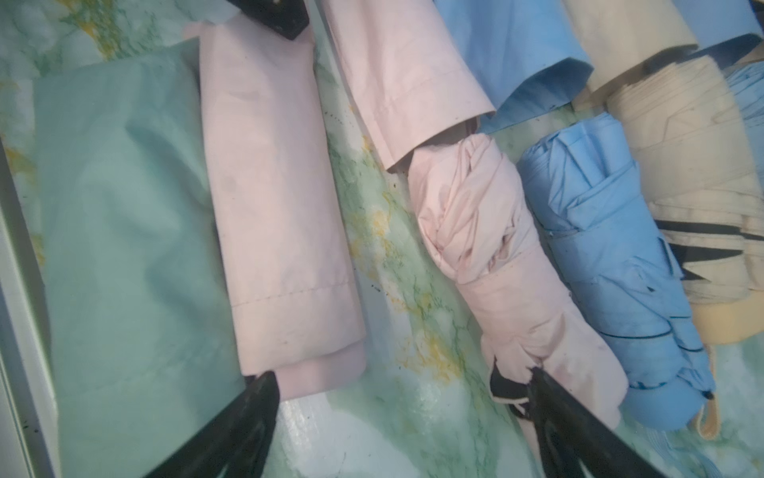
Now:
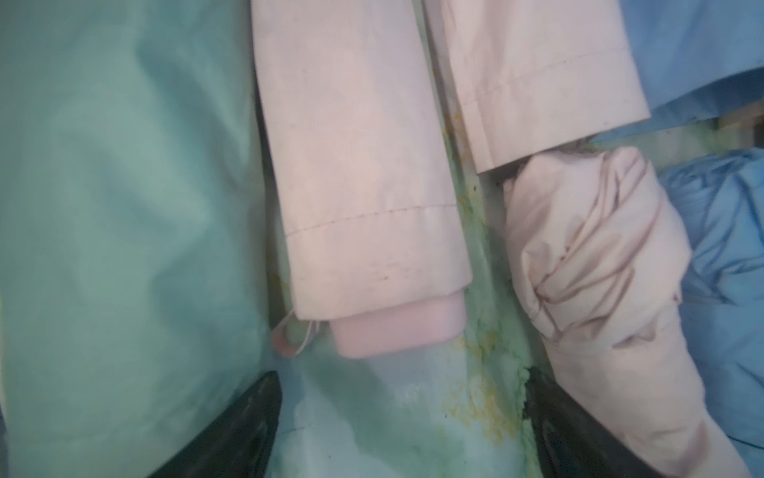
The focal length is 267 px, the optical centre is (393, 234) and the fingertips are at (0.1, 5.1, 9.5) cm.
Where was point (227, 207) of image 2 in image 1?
[195, 220]
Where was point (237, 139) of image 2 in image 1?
[198, 174]
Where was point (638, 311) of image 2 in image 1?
[488, 239]
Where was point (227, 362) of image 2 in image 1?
[206, 329]
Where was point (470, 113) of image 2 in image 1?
[372, 129]
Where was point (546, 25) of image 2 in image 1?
[405, 63]
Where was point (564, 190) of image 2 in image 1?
[434, 169]
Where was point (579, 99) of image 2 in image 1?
[433, 107]
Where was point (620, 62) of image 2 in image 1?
[458, 78]
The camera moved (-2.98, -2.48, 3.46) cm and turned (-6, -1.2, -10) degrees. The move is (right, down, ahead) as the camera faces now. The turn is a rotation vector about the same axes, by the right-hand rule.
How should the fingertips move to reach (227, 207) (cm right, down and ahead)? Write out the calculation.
Same point in image 1: (195, 220)
Lens distortion: small
Without the rotation = (195, 220) rotated by (6, 1.2, 10) degrees = (208, 158)
Shift in y = 158 - 207 = -49 px
Pixels from centre = 158 - 234 = -76 px
Depth = (focal length * move down - pixels from centre * move ahead) / shift = (267 * (-2.48) - (-76) * 3.46) / (-49) = (-662.16 - (-262.96)) / (-49) = -399.2 / (-49) = 8.1 cm
Right of the camera = (x - centre x) * depth / focal length = (227 - 393) * 8.1 / 267 = -5.0 cm
Down from the camera = (y - centre y) * depth / focal length = (207 - 234) * 8.1 / 267 = -0.8 cm
Offset = (right, down, depth) - fingertips = (-5.0, -0.8, 8.1) - (0.1, 5.1, 9.5) = (-5.1, -5.9, -1.4) cm
Between the fingers? no
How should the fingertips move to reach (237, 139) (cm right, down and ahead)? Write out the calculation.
Same point in image 1: (198, 174)
Lens distortion: small
Without the rotation = (198, 174) rotated by (6, 1.2, 10) degrees = (216, 111)
Shift in y = 111 - 139 = -28 px
Pixels from centre = 111 - 234 = -123 px
Depth = (focal length * move down - pixels from centre * move ahead) / shift = (267 * (-2.48) - (-123) * 3.46) / (-28) = (-662.16 - (-425.58)) / (-28) = -236.58 / (-28) = 8.4 cm
Right of the camera ~ -5.0 cm
Down from the camera ~ -2.8 cm
Offset = (right, down, depth) - fingertips = (-5.0, -2.8, 8.4) - (0.1, 5.1, 9.5) = (-5.1, -7.9, -1.1) cm
Between the fingers? no
